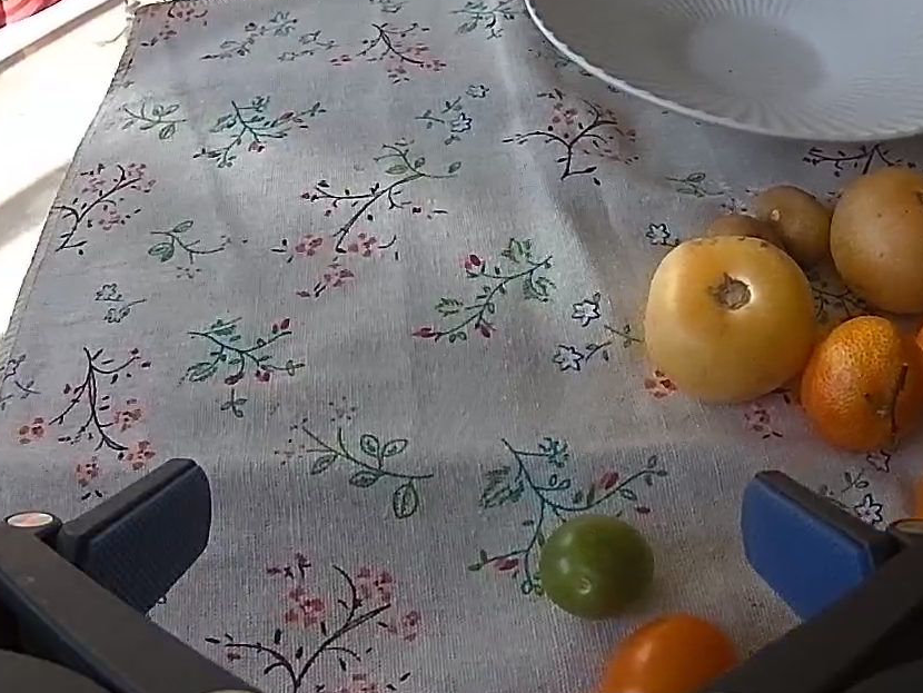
**Question:** Is the width of the green fruit at <597, 567> above 1 cm?
**Answer:** yep

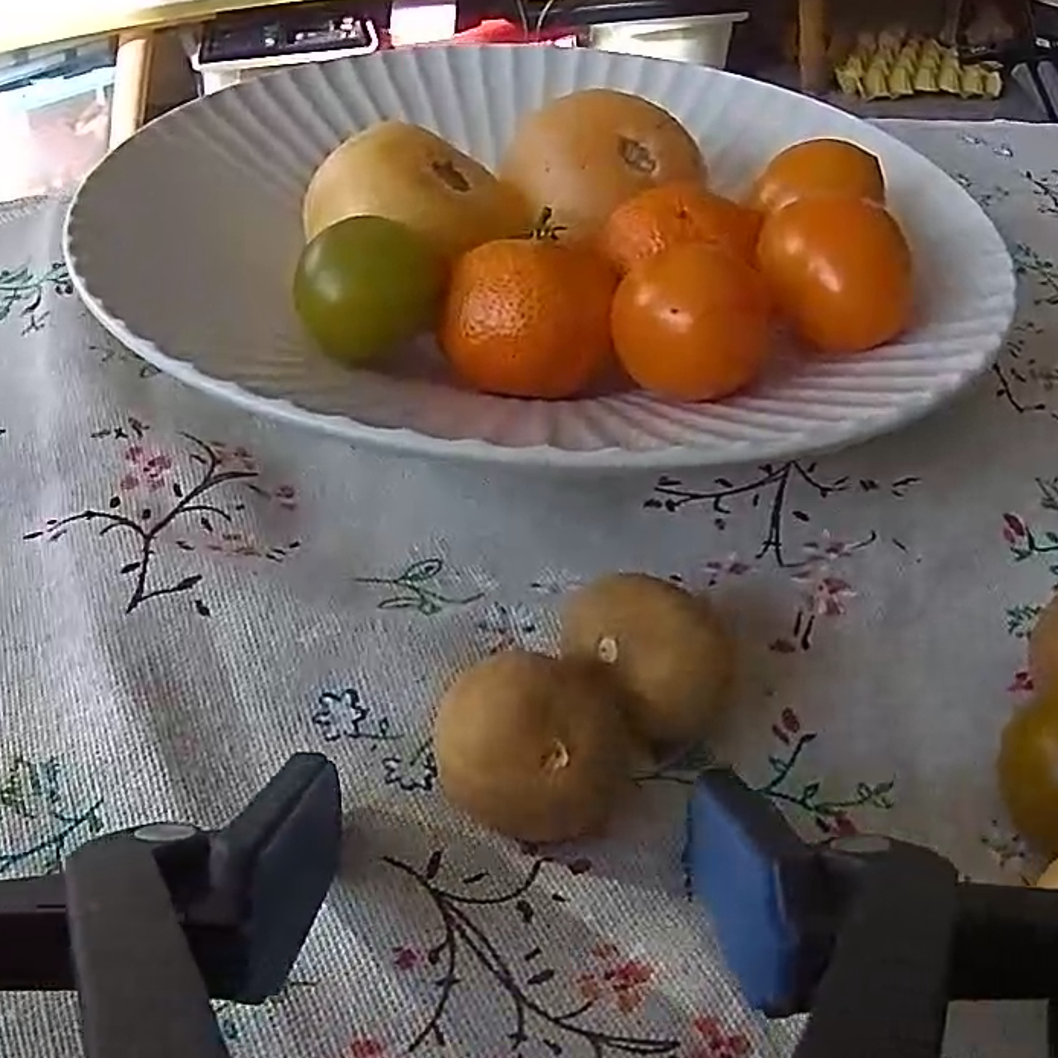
**Question:** Is the width of the brown fruit at <534, 746> above 7 cm?
**Answer:** nope

